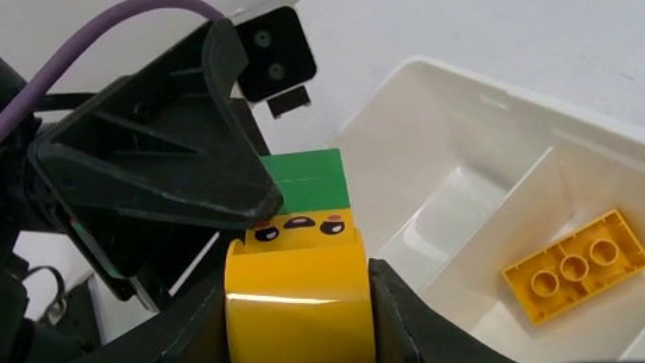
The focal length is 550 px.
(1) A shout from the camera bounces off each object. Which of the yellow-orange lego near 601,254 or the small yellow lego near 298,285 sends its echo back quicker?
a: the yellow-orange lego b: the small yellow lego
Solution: b
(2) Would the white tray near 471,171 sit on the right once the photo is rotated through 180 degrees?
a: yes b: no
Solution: b
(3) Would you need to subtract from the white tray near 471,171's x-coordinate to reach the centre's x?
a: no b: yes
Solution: b
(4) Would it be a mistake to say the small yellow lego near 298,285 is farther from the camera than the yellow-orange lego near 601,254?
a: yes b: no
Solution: a
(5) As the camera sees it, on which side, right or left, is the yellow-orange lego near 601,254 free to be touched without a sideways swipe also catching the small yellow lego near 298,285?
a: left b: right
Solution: b
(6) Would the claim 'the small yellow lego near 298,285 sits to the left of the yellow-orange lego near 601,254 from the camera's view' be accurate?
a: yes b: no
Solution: a
